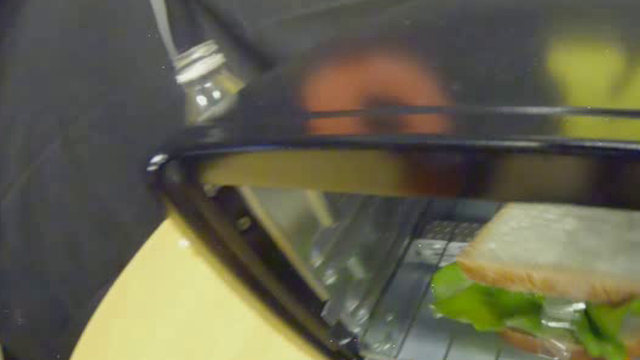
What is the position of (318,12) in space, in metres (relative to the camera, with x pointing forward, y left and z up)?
(0.509, 0.026, 0.261)

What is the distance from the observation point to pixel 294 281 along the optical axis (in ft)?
0.539

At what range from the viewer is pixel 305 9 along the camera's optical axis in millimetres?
511

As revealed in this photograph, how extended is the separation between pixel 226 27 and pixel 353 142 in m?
0.563

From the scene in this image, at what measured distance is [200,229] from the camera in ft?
0.447

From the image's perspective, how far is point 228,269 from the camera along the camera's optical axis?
0.147 meters

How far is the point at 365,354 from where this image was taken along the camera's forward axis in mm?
202

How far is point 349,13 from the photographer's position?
49.9 cm

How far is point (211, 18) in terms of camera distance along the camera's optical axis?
1.826 feet

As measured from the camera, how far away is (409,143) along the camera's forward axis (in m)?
0.079

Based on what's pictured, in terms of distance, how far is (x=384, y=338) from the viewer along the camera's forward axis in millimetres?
204

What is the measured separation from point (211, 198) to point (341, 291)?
0.093m

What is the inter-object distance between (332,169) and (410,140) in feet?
0.075

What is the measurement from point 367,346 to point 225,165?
0.494 ft

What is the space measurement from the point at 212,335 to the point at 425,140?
33.7cm

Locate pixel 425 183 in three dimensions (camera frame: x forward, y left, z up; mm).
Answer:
(83, -23, -1)

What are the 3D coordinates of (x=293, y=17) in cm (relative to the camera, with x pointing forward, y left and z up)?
(52.3, 6.3, 25.8)
